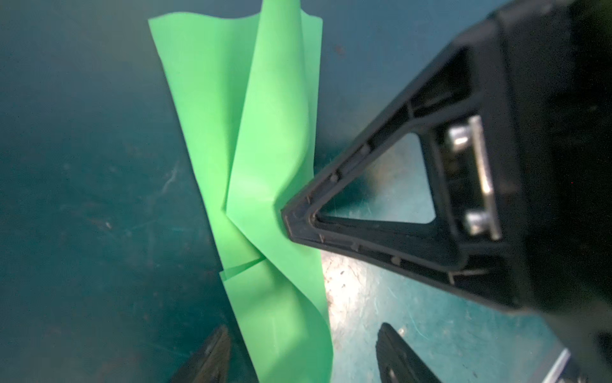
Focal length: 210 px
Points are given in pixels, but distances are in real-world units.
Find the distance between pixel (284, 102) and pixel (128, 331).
10.8 cm.
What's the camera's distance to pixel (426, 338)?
13.9 cm.
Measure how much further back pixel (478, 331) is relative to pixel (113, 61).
7.1 cm.
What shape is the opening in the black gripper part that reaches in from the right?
The opening is roughly triangular.
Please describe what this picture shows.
The picture shows a folded piece of bright green, paper-like material on a dark, bluish-green surface, with black gripper parts reaching in from the right and visible along the bottom edge.
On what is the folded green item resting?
The folded green item is resting on a dark, bluish-green surface.
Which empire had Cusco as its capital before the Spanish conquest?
Cusco was the capital of the Inca Empire.
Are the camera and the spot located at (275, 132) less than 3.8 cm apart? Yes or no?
No.
